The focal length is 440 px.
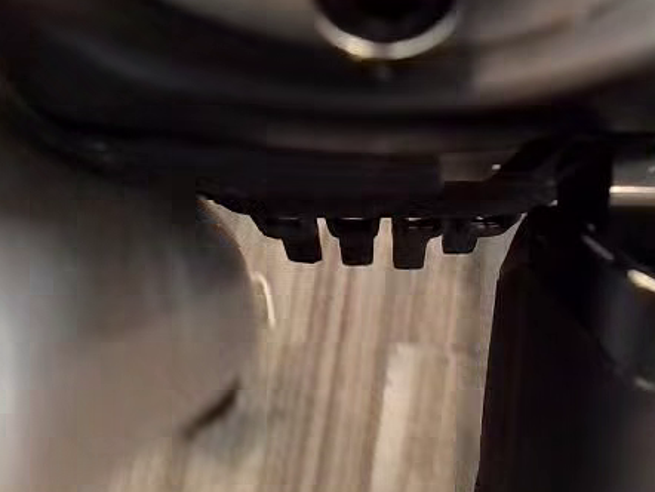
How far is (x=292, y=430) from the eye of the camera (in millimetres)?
547

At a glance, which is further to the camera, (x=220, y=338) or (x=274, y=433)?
(x=274, y=433)

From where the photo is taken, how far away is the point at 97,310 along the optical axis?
9.2cm

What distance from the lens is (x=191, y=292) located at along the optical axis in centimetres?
11.5

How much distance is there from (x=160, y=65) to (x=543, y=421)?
0.206ft

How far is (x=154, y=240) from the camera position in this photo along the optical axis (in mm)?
101

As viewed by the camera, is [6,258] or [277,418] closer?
[6,258]

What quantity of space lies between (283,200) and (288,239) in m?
0.04

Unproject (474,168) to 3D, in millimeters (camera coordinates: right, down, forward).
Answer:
(21, -11, 63)

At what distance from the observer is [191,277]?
114mm

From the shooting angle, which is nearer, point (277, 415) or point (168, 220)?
point (168, 220)

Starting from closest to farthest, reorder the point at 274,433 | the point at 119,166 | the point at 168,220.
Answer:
the point at 119,166 < the point at 168,220 < the point at 274,433

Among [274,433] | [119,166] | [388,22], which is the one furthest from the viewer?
[274,433]

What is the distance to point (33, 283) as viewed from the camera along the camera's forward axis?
81 mm

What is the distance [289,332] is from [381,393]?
145mm

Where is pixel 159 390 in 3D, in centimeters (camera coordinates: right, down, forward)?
(-4.0, 3.5, 10.9)

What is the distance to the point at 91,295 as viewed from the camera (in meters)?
0.09

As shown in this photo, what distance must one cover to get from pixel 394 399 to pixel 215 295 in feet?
1.61

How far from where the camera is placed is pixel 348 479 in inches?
21.28

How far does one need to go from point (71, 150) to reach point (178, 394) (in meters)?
0.07

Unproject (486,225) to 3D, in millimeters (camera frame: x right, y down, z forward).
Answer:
(37, -5, 99)

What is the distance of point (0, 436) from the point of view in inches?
3.02

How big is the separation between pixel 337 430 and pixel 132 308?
505 millimetres
